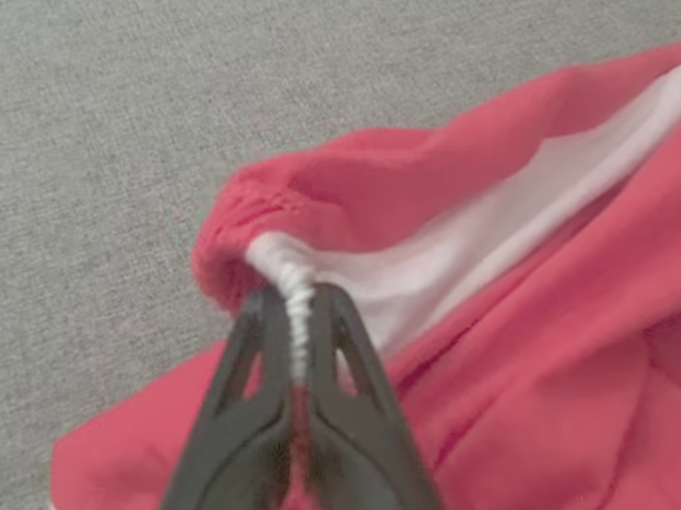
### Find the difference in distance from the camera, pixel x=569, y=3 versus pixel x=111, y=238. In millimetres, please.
75

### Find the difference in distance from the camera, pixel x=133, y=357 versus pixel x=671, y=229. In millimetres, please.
37

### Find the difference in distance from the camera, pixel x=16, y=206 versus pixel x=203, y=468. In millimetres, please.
128

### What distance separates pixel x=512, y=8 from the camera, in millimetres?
265

